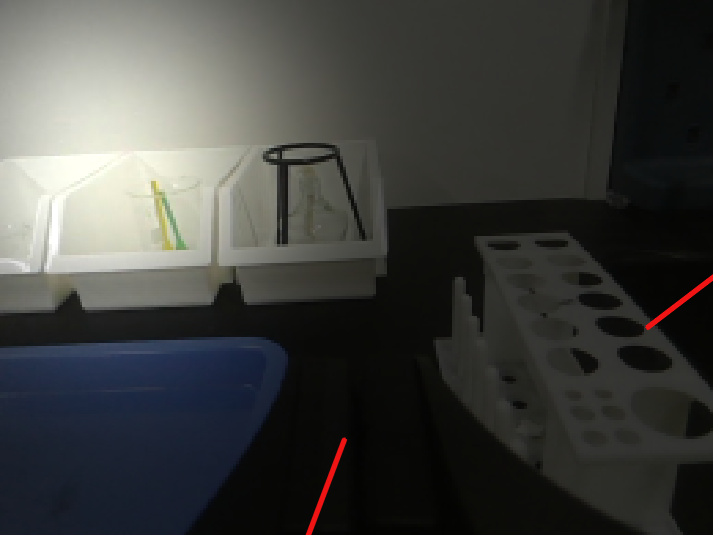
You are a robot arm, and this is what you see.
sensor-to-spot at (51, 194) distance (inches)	21.4
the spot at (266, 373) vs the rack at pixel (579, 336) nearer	rack at pixel (579, 336)
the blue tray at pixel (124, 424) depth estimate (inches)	15.6
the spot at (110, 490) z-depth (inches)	13.4
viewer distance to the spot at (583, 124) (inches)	29.0
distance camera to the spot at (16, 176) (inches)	27.9
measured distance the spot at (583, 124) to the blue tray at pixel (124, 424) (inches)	25.4
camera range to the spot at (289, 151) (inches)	24.6
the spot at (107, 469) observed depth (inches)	14.0
